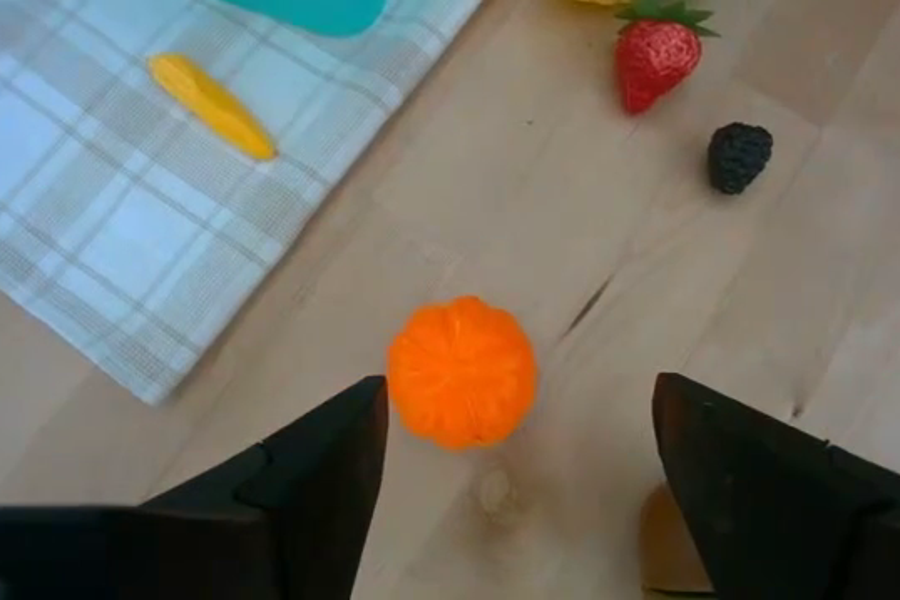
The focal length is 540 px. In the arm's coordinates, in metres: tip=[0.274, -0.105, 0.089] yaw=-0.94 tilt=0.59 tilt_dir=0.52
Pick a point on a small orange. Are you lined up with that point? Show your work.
Small orange: pixel (460, 371)
Spot straight below the gripper: (478, 411)
Error right in the picture ≈ -0.006 m
Error up in the picture ≈ 0.013 m
Picture right, in the arm's axes = (cos(yaw), sin(yaw)) = (cos(-0.94), sin(-0.94)) = (0.590, -0.808)
Picture up, in the arm's axes = (-sin(yaw), cos(yaw)) = (0.808, 0.590)
Move = error right × picture right + error up × picture up = -0.006 × (0.590, -0.808) + 0.013 × (0.808, 0.590) = (0.007, 0.013) m
New position = tip + move = (0.274, -0.105) + (0.007, 0.013) = (0.281, -0.092) m
Length of the move = √(0.007² + 0.013²) = 0.015 m
Lined up (within 0.02 m)? 0.015 < 0.02, so yes
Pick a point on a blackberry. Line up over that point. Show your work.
Blackberry: pixel (738, 156)
Spot straight below the gripper: (478, 411)
Error right in the picture ≈ 0.103 m
Error up in the picture ≈ 0.097 m
Picture right, in the arm's axes = (cos(yaw), sin(yaw)) = (cos(-0.94), sin(-0.94)) = (0.590, -0.808)
Picture up, in the arm's axes = (-sin(yaw), cos(yaw)) = (0.808, 0.590)
Move = error right × picture right + error up × picture up = 0.103 × (0.590, -0.808) + 0.097 × (0.808, 0.590) = (0.139, -0.026) m
New position = tip + move = (0.274, -0.105) + (0.139, -0.026) = (0.413, -0.131) m
Length of the move = √(0.139² + (-0.026)²) = 0.141 m
Lined up before the move (within 0.02 m)? 0.141 ≥ 0.02, so no
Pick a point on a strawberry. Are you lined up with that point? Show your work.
Strawberry: pixel (654, 57)
Spot straight below the gripper: (478, 411)
Error right in the picture ≈ 0.070 m
Error up in the picture ≈ 0.135 m
Picture right, in the arm's axes = (cos(yaw), sin(yaw)) = (cos(-0.94), sin(-0.94)) = (0.590, -0.808)
Picture up, in the arm's axes = (-sin(yaw), cos(yaw)) = (0.808, 0.590)
Move = error right × picture right + error up × picture up = 0.070 × (0.590, -0.808) + 0.135 × (0.808, 0.590) = (0.150, 0.023) m
New position = tip + move = (0.274, -0.105) + (0.150, 0.023) = (0.424, -0.082) m
Length of the move = √(0.150² + 0.023²) = 0.152 m
Lined up (within 0.02 m)? 0.152 ≥ 0.02, so no
